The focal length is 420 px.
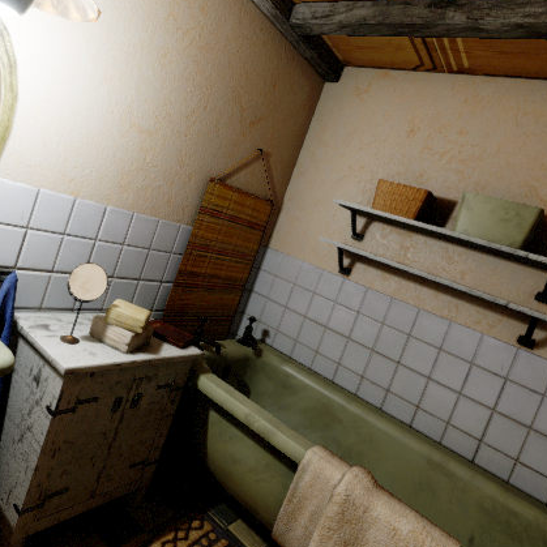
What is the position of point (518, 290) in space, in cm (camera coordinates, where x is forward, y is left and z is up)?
(243, -133, -8)

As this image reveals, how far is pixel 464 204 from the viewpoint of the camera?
2.30 m

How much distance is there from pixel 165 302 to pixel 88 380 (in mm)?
938

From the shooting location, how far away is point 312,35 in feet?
8.62

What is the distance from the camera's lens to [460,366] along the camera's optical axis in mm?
2548

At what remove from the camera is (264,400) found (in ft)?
9.74

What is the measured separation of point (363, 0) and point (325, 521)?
2.46m

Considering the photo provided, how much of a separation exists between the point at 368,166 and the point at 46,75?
2.07 m

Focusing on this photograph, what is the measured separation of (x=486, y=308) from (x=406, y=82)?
154 centimetres

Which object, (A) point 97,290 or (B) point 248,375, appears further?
(B) point 248,375

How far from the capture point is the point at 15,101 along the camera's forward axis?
1.46m

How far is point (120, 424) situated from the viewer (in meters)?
1.94

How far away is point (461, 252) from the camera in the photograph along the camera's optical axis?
258 cm

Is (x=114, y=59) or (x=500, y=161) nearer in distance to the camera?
(x=114, y=59)

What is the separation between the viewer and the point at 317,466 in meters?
1.82

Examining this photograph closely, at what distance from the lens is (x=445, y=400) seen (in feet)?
8.45

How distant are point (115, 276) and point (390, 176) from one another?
1.87m

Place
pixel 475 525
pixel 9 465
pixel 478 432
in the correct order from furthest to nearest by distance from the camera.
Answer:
pixel 478 432 > pixel 475 525 > pixel 9 465

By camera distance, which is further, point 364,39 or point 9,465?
point 364,39

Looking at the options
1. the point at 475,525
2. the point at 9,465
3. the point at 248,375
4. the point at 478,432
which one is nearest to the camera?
the point at 9,465

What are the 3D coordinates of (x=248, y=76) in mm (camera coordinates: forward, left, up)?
(2443, 155, 1200)

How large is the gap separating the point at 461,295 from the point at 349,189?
0.99 metres

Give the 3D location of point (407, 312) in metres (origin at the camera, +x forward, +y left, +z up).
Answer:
(2.71, -0.83, -0.23)
